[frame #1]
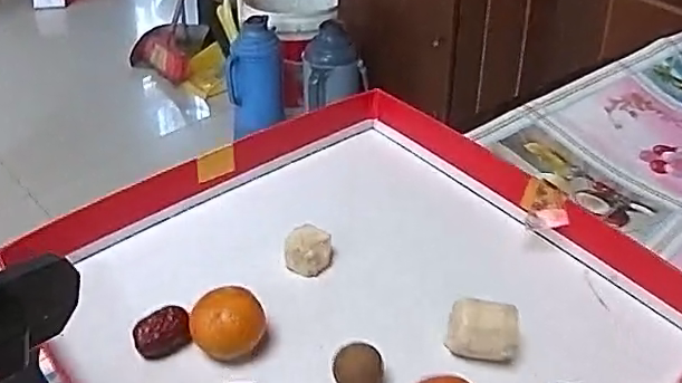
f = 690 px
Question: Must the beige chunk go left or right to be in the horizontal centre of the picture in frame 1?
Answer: Left

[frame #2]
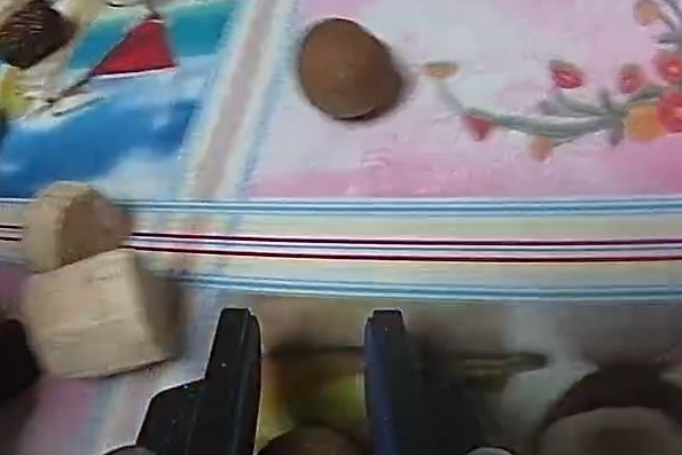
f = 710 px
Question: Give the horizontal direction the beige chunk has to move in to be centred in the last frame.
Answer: Right

